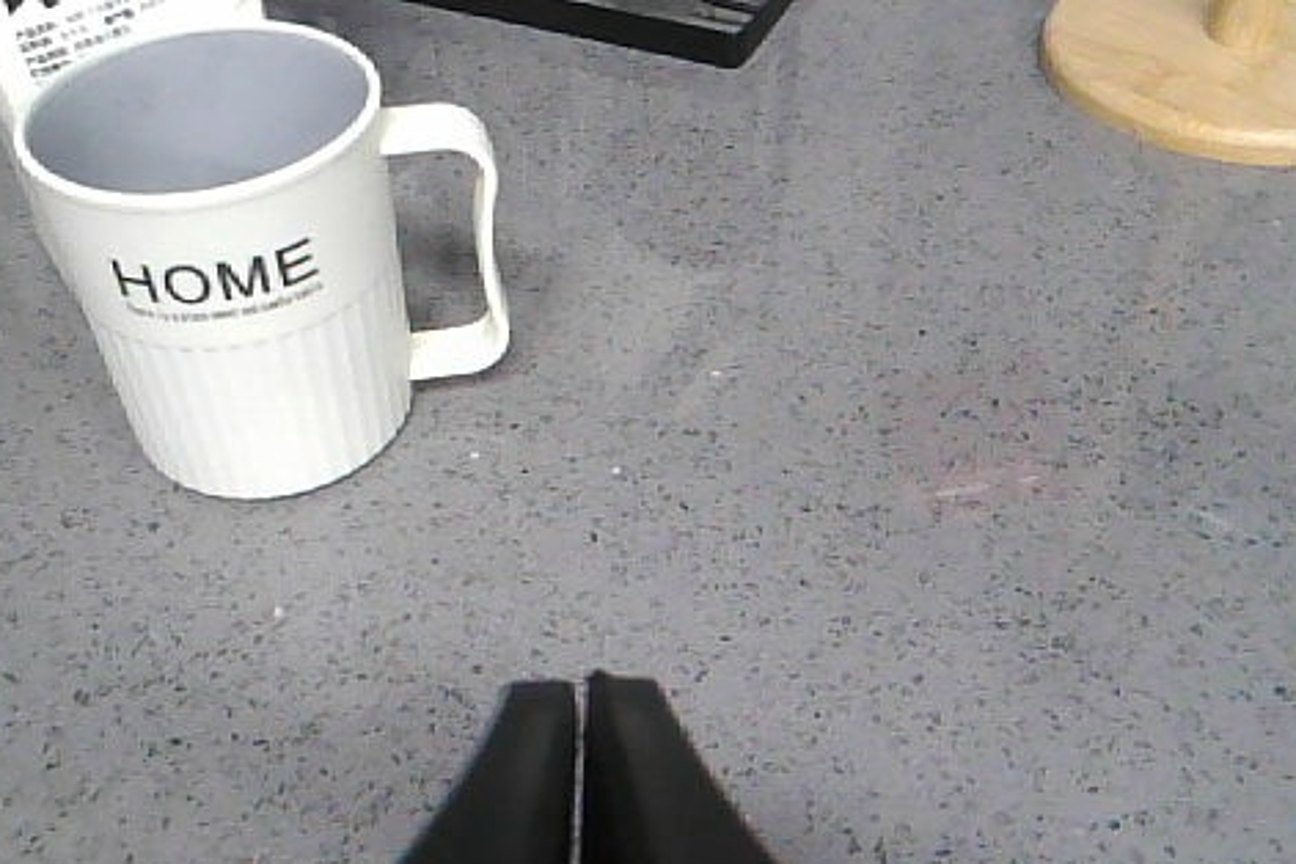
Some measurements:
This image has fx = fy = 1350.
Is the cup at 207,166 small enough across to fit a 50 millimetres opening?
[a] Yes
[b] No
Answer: [b] No
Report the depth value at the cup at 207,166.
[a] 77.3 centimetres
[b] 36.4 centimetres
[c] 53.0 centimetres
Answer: [b] 36.4 centimetres
